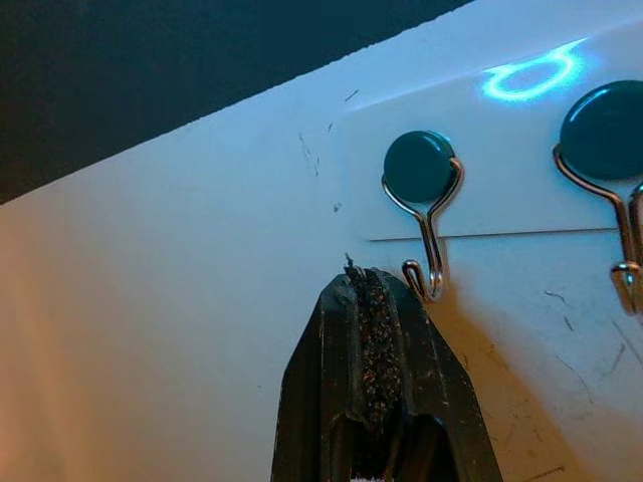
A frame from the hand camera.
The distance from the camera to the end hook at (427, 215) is 11 cm.
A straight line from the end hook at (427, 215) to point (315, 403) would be 6 cm long.
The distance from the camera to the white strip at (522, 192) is 9 cm.
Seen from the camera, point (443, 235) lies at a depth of 11 cm.
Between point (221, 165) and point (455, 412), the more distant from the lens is point (221, 165).
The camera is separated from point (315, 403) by 7 cm.
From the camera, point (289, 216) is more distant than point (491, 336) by 3 cm.
